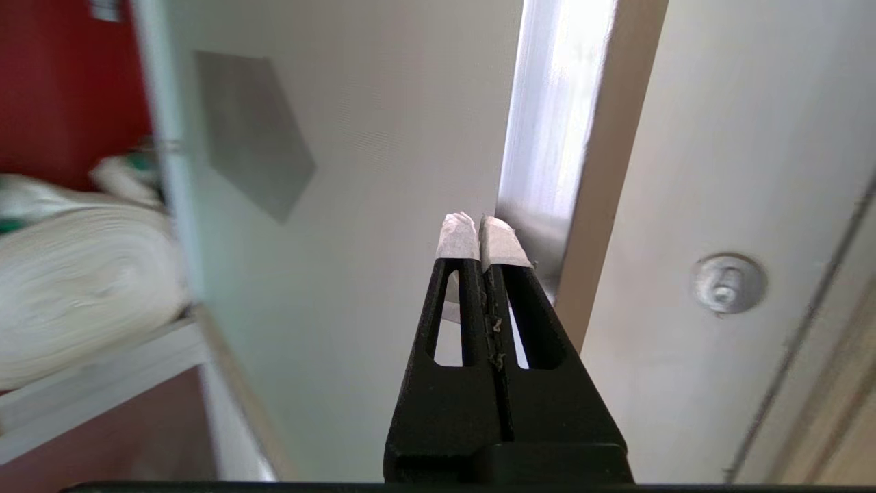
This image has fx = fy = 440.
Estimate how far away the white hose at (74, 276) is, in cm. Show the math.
Physical size ≈ 18.7 cm
Endpoints: (52, 217), (101, 348)
Size in pixels = sqrt((101 - 52)^2 + (348 - 217)^2) = 140 px
Distance = focal length * physical size / size in pixels = 440 * 18.7 / 140 = 58.8 cm
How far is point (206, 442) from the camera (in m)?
0.754
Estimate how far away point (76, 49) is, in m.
0.594
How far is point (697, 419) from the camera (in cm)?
40.9
